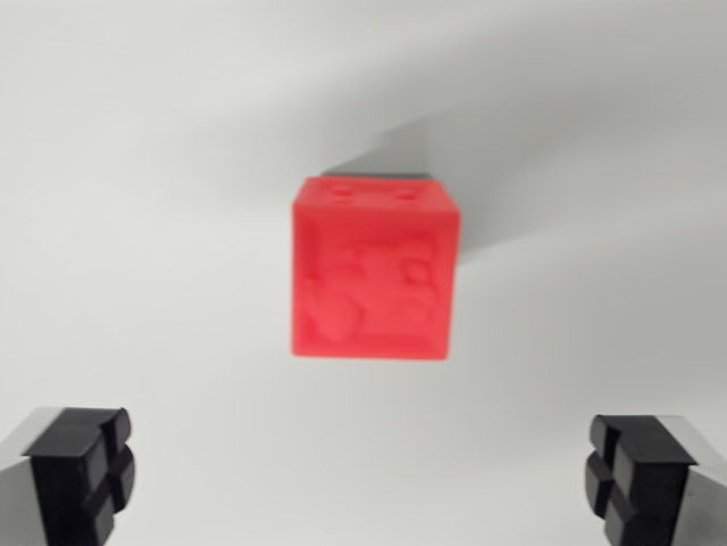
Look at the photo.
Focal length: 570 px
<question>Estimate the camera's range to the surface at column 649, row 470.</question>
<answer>Approximately 90 mm.</answer>
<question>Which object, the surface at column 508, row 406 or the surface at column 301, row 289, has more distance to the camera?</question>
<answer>The surface at column 508, row 406.</answer>
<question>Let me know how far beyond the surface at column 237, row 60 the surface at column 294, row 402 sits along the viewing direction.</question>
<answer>53 mm farther.</answer>
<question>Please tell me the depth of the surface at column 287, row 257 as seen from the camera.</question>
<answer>Estimated at 300 mm.</answer>
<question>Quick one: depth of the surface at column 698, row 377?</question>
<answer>It's 320 mm away.</answer>
